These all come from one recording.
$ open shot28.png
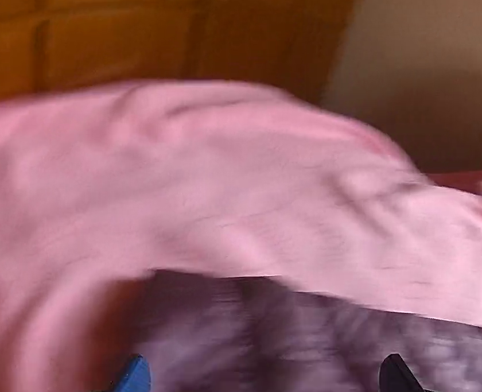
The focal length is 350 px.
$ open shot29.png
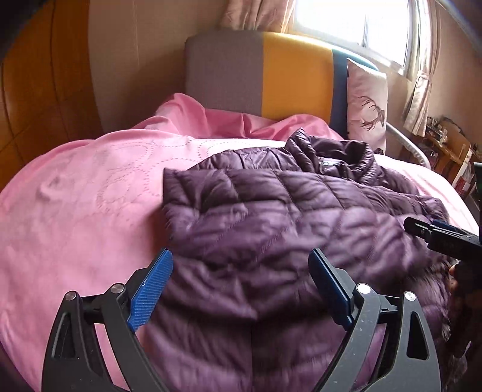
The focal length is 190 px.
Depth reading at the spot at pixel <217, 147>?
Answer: Around 32.1 centimetres
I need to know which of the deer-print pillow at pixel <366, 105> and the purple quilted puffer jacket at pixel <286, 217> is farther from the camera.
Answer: The deer-print pillow
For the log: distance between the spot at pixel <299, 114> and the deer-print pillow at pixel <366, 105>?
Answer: Around 37.6 centimetres
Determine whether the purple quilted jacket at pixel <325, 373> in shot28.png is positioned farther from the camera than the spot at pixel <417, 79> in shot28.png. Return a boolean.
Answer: False
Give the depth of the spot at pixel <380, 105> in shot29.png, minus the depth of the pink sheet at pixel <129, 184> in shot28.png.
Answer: 37.3 centimetres
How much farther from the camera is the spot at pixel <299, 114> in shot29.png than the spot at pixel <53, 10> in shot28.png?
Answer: 29.7 centimetres
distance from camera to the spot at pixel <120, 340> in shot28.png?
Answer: Around 18.6 centimetres
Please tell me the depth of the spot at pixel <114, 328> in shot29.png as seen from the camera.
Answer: Around 4.1 centimetres
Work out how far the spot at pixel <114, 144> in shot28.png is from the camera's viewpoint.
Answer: Around 37.2 centimetres
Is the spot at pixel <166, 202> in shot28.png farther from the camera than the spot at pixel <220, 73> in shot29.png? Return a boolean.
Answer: False
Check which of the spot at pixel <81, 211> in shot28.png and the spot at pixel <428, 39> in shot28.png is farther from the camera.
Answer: The spot at pixel <428, 39> in shot28.png
